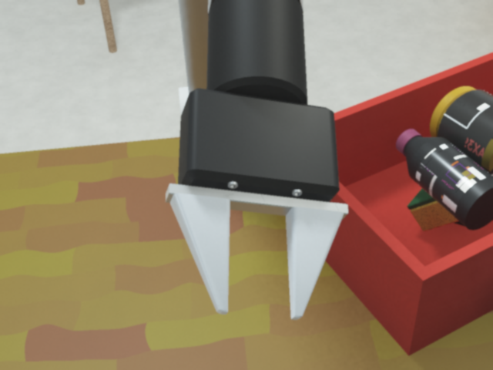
[request] Is pixel (196, 161) located more distant from the camera compared to the jar at (467, 123)?
Options: No | Yes
[reply] No
[request] The bottle at (449, 177) — depth?
Options: 76.7cm | 153.6cm | 108.5cm
[reply] 76.7cm
[request] From the camera's point of view, which is nearer: pixel (247, 367) or pixel (72, 57)?
Options: pixel (72, 57) | pixel (247, 367)
[reply] pixel (247, 367)
[request] What distance is pixel (38, 162) from the camera at?
Options: 421.9cm | 102.0cm | 207.4cm | 858.3cm
[reply] 102.0cm
